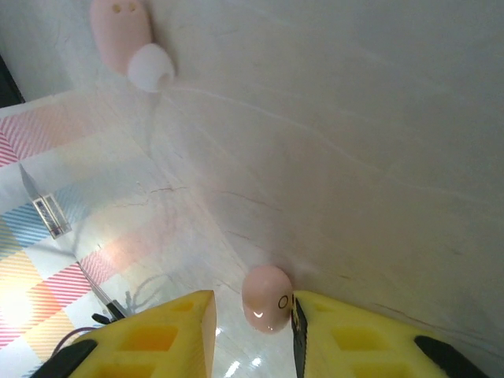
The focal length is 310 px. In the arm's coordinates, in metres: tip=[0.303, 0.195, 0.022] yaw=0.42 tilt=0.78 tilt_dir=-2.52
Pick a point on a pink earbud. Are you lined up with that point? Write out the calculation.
Pink earbud: pixel (266, 289)
Going straight down, the gripper lands at: (253, 306)
Gap right in the image ≈ 0.001 m
Gap up in the image ≈ 0.005 m
Image right, in the arm's axes = (cos(yaw), sin(yaw)) = (cos(0.42), sin(0.42)) = (0.913, 0.408)
Image up, in the arm's axes = (-sin(yaw), cos(yaw)) = (-0.408, 0.913)
Move = gap right · image right + gap up · image up = 0.001 · (0.913, 0.408) + 0.005 · (-0.408, 0.913) = (-0.001, 0.005) m
Target = tip + move = (0.303, 0.195) + (-0.001, 0.005) = (0.302, 0.200) m
Length of the move = √((-0.001)² + 0.005²) = 0.005 m
Lined up (within 0.02 m)? 0.005 < 0.02, so yes
